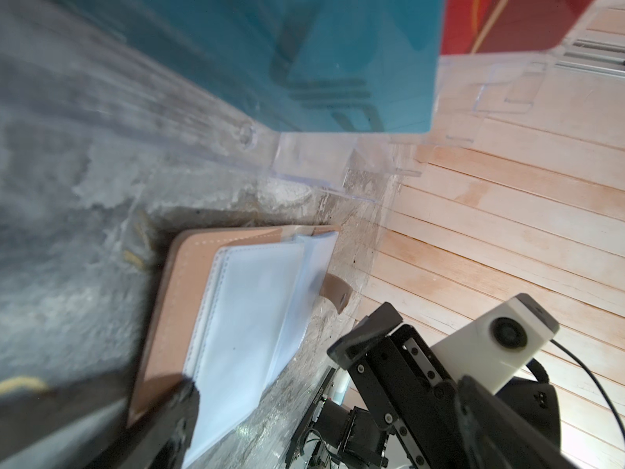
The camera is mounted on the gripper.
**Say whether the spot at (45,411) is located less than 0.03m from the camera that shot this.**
No.

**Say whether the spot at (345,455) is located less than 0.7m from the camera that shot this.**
Yes.

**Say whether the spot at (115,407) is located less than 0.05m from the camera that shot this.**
No.

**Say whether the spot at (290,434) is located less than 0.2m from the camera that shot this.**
No.

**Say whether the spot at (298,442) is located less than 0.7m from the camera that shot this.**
Yes.

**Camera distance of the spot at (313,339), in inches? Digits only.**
11

